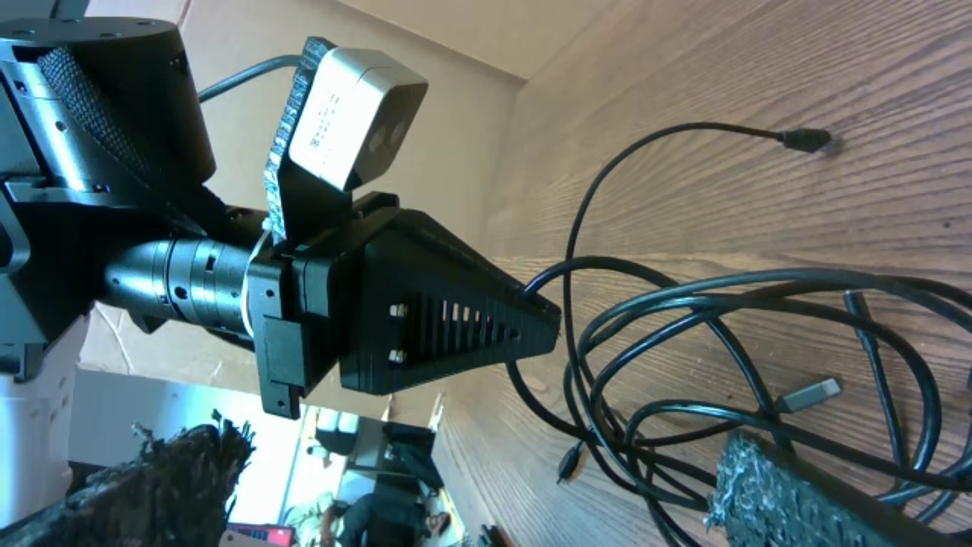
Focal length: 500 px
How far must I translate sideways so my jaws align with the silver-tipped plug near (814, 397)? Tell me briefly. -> Maybe 19.0 cm to the right.
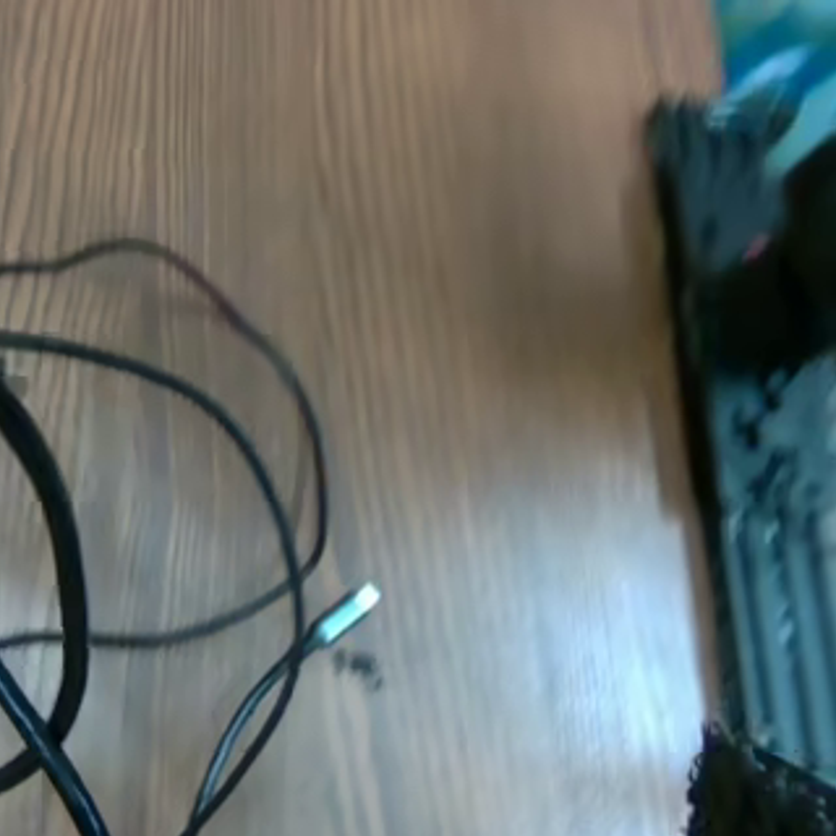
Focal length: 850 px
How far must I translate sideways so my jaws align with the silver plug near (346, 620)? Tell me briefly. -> Maybe 2.4 cm to the right.
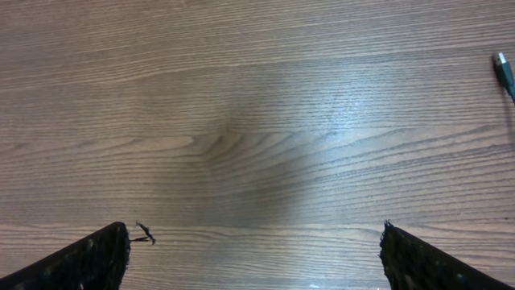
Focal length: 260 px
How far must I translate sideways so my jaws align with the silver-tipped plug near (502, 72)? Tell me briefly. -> Maybe 28.6 cm to the right.
